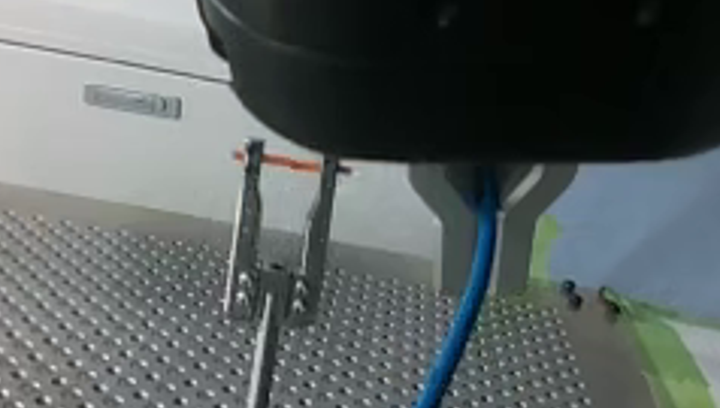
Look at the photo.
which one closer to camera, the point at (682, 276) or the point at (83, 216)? point at (83, 216)
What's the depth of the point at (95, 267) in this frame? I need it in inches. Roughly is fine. 24
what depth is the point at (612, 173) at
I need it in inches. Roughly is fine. 39
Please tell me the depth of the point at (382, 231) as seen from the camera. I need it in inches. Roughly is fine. 47
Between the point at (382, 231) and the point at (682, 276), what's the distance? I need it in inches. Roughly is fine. 16
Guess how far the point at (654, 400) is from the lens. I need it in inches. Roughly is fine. 22
